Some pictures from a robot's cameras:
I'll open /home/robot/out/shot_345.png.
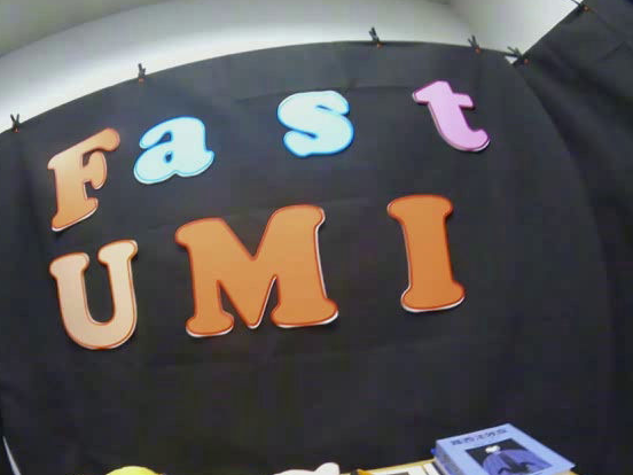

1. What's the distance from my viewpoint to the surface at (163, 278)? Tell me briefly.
Estimated at 867 mm.
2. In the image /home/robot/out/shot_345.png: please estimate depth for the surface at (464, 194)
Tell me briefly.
The depth is 919 mm.
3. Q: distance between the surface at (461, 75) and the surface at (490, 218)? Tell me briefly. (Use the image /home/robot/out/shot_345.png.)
About 566 mm, straight-line.
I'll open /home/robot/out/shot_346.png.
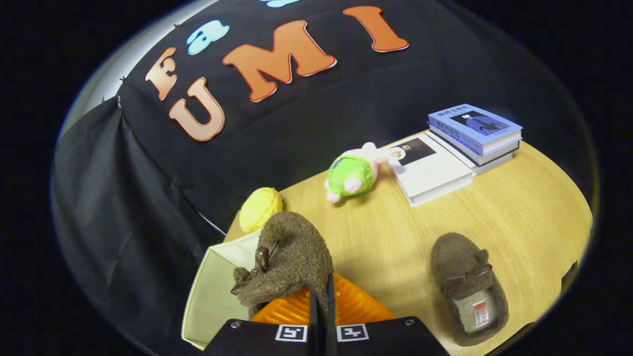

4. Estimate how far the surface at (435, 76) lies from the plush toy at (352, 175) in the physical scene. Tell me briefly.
I get 598 mm.
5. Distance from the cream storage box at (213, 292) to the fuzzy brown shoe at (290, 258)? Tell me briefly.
Roughly 294 mm in a straight line.
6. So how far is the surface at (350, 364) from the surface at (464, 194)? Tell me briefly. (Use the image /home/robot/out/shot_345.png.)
About 565 mm apart.
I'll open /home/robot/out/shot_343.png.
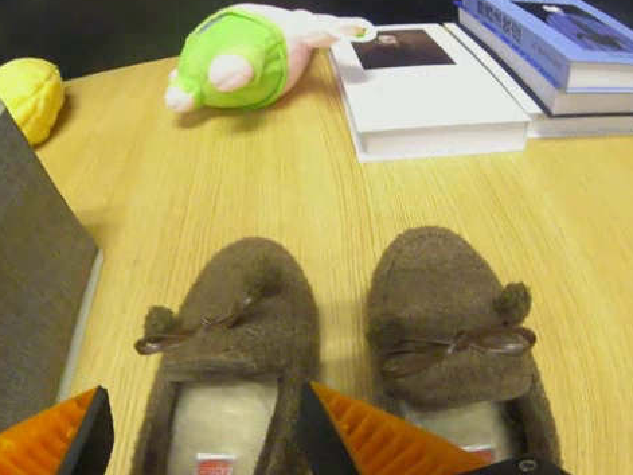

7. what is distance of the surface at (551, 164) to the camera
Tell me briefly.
About 360 mm from the camera.
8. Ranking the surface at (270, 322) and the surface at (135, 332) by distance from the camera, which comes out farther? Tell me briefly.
The surface at (135, 332) is deeper.
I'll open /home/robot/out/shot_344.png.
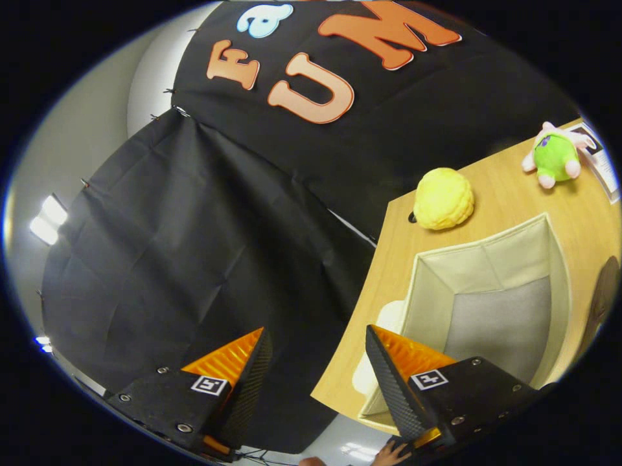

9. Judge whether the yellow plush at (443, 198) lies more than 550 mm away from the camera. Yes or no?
no
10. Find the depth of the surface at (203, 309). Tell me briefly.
Its depth is about 709 mm.
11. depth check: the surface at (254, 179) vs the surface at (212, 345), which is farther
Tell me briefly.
It would be the surface at (254, 179).
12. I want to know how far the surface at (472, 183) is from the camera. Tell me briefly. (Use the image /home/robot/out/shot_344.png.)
The surface at (472, 183) sits about 450 mm away.
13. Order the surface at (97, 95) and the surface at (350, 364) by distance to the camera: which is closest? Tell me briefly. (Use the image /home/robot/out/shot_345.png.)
The surface at (350, 364), I think.
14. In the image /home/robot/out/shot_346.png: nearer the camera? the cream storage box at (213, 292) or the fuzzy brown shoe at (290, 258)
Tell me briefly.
Pretty sure it's the fuzzy brown shoe.
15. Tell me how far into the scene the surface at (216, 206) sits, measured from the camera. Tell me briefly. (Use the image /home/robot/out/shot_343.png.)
Its depth is about 367 mm.
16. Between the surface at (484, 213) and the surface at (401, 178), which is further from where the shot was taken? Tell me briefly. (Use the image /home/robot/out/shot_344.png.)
I think the surface at (401, 178).
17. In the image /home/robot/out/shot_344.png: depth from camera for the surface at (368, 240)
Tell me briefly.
Maybe 1072 mm.
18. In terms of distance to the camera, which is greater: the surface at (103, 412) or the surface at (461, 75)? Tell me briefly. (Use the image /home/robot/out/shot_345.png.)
The farther one is the surface at (461, 75).
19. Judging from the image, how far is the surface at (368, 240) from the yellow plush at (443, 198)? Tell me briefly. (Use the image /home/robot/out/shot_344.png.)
About 693 mm, straight-line.
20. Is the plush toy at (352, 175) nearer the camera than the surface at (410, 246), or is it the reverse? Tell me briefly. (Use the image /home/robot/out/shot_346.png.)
The surface at (410, 246) is nearer.
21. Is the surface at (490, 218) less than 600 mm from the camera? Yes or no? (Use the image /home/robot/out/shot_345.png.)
no
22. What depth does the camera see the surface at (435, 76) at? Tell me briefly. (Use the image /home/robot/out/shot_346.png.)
The surface at (435, 76) sits about 514 mm away.
